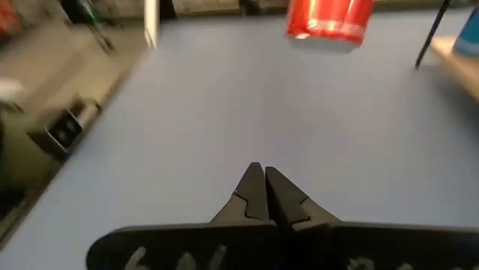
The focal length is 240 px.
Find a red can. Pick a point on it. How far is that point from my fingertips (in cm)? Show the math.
Where the fingertips would meet: at (265, 177), depth ≈ 10.9 cm
Red can: at (326, 22), depth ≈ 19.7 cm
Ahead = object depth - fingertip depth = 19.7 - 10.9 = 8.8 cm
Right of the fingertips ≈ 5.8 cm
Down from the fingertips ≈ -11.1 cm
Total distance = √(ahead² + right² + down²) = √(8.8² + 5.8² + (-11.1)²) = 15.3 cm
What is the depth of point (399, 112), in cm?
31.9
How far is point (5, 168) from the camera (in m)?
0.28
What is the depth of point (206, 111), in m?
0.33
